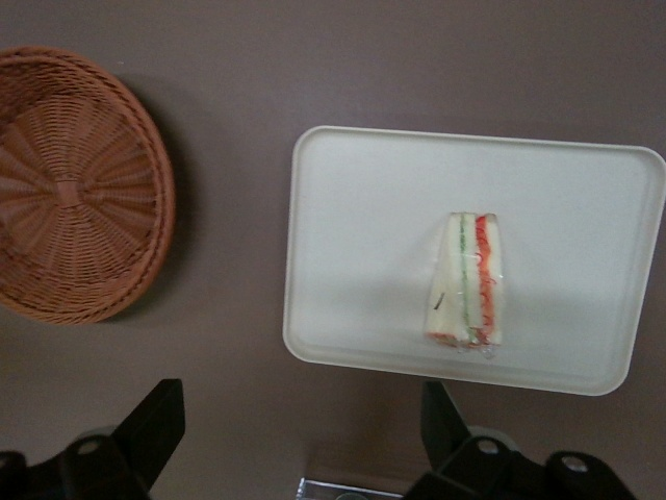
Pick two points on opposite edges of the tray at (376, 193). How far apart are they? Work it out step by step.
Physical size ≈ 26.7 cm
Edge pixels: (465, 379), (481, 137)
Apparent size = sqrt((481 - 465)^2 + (379 - 137)^2) = 243 px
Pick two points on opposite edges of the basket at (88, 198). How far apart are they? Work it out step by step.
Physical size ≈ 27.4 cm
Edge pixels: (87, 61), (87, 322)
Apparent size = 322 - 61 = 261 px
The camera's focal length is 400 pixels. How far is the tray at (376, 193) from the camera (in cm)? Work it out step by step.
Distance = focal length * physical size / apparent size = 400 * 26.7 / 243 = 44.0 cm
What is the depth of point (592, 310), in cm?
43.1
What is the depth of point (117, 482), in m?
0.085
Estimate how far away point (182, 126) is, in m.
0.454
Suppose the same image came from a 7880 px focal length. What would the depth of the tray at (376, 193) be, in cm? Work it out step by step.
Distance = focal length * physical size / apparent size = 7880 * 26.7 / 243 = 865.8 cm
